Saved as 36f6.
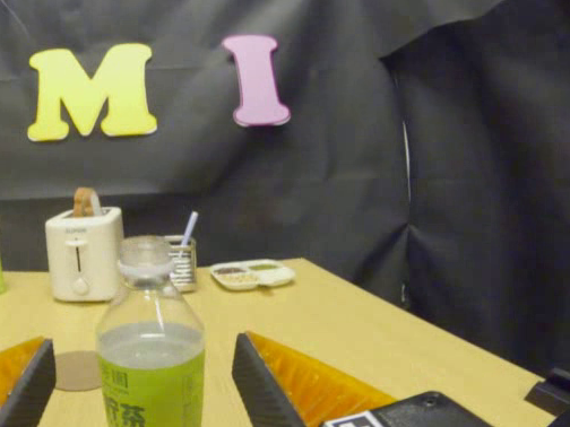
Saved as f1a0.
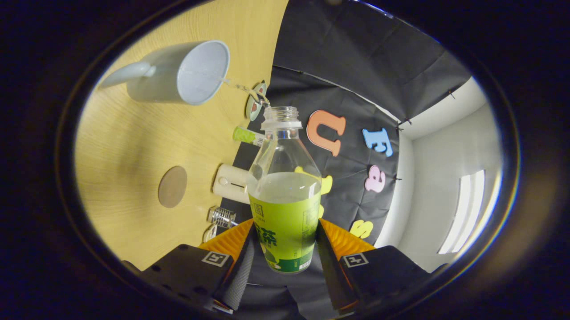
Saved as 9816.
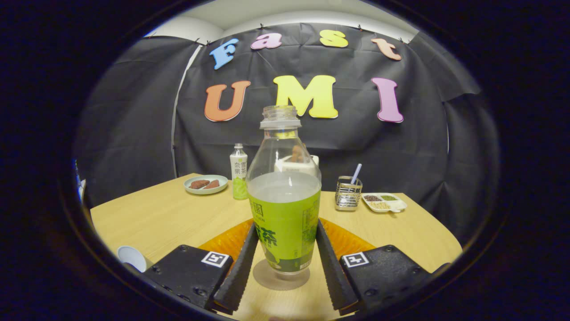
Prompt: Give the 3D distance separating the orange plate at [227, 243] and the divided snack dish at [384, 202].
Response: 526 mm

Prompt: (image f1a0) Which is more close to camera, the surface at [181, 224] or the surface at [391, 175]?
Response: the surface at [181, 224]

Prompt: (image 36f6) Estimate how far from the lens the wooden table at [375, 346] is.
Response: 423 mm

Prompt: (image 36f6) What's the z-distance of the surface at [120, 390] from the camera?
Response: 142 mm

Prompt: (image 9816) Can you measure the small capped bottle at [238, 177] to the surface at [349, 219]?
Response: 395 mm

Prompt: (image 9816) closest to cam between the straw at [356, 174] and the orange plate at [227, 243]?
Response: the orange plate

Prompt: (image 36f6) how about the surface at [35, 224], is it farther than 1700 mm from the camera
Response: no

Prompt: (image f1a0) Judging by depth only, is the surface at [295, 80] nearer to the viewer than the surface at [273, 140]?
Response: no

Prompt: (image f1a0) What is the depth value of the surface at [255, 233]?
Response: 114 mm

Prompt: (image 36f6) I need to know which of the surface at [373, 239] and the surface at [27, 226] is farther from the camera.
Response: the surface at [373, 239]

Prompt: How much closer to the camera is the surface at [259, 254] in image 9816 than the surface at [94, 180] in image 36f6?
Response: 576 mm

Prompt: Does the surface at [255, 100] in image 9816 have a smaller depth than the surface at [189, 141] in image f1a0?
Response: no

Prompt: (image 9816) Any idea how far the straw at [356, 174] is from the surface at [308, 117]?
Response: 379 mm

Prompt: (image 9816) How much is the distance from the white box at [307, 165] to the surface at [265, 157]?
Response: 33 mm

